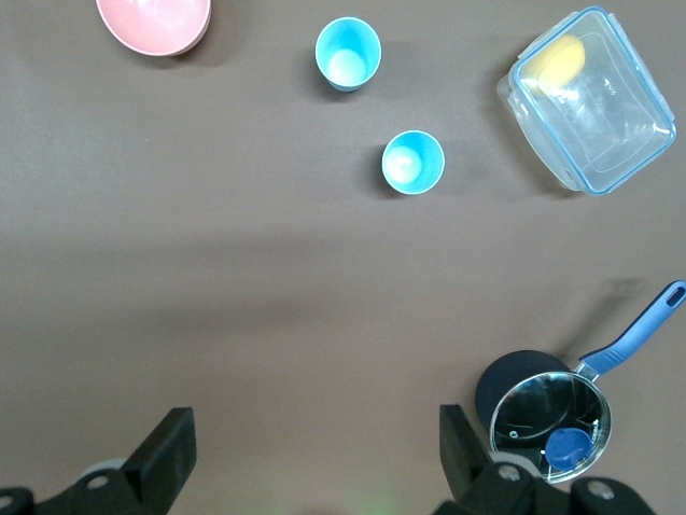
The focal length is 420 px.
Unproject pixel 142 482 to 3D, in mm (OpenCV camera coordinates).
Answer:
(-55, 62, 113)

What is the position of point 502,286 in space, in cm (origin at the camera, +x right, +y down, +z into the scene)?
(23.8, 4.3, 61.9)

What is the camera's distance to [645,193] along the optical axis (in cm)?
59.4

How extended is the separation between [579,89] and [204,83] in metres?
0.491

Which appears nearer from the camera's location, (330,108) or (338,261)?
(330,108)

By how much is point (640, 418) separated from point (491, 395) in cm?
27.6

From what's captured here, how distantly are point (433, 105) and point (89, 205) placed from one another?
19.87 inches

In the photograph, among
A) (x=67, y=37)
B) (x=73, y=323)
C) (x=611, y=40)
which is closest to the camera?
(x=611, y=40)

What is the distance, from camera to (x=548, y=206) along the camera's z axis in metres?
0.598

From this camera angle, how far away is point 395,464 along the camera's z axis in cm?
67.4

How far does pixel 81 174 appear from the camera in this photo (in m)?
0.584

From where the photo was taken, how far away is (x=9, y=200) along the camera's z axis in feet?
1.934

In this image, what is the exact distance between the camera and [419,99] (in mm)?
572

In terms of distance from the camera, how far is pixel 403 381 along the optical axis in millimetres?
647

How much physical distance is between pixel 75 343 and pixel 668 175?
91.0 cm

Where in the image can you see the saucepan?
[549, 425]

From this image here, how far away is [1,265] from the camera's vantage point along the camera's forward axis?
60.8 cm

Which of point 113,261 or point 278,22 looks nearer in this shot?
point 278,22
